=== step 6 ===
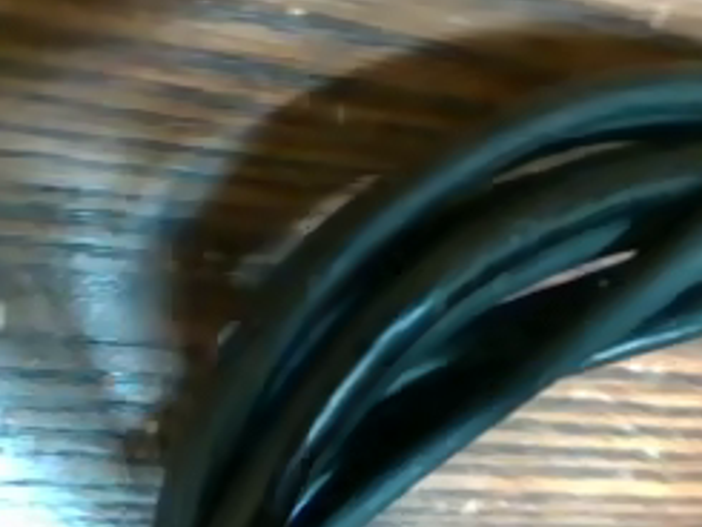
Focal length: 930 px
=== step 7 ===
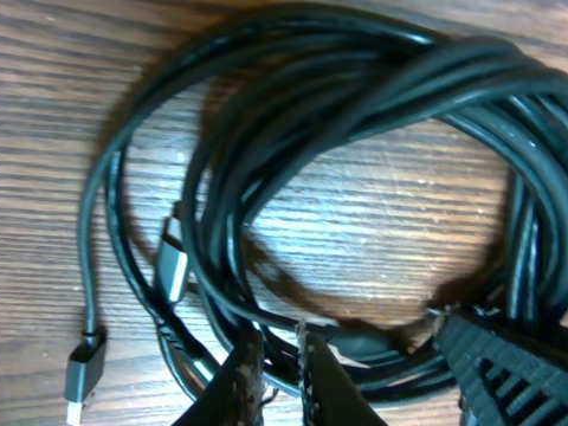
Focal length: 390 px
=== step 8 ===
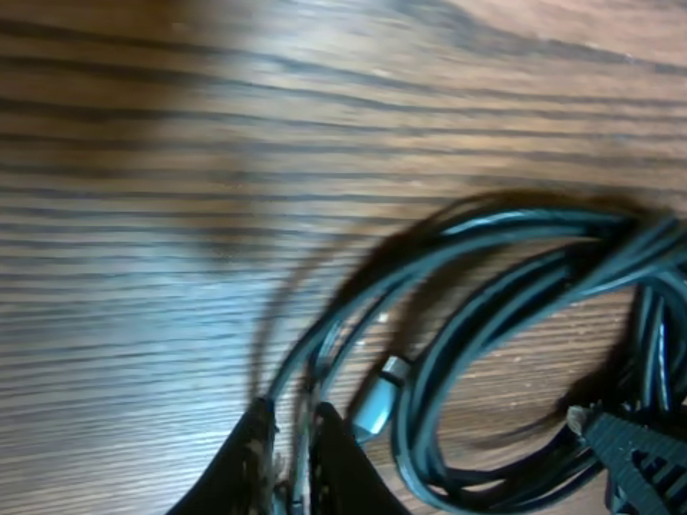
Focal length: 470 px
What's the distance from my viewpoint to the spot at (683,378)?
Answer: About 0.170 meters
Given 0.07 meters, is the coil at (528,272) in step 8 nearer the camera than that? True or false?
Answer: False
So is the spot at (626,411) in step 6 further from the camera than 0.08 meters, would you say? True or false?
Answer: True
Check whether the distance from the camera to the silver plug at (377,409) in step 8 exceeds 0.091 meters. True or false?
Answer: True
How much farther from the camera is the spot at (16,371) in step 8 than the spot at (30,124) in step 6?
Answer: 0.031 meters
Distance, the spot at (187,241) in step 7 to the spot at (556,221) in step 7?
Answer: About 0.096 meters
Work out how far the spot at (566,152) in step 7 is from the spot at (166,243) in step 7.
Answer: About 0.105 meters
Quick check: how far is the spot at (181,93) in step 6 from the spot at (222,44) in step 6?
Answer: About 0.005 meters
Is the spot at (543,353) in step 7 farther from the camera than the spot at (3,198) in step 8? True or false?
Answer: True
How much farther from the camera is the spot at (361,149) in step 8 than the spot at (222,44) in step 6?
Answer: 0.027 meters
